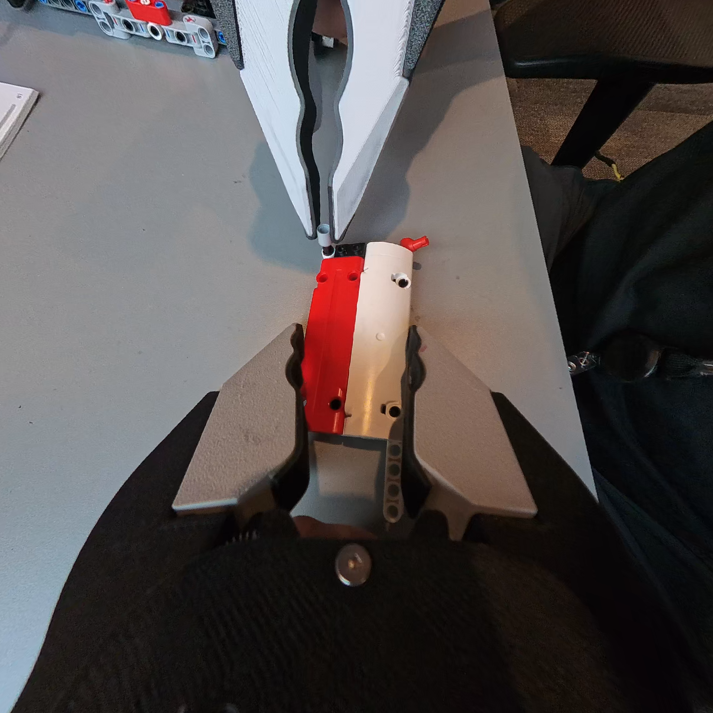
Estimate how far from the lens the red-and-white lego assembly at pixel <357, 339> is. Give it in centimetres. about 13.7 centimeters
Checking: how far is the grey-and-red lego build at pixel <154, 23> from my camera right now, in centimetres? about 18.3 centimeters
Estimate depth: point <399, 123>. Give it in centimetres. about 19.6 centimeters
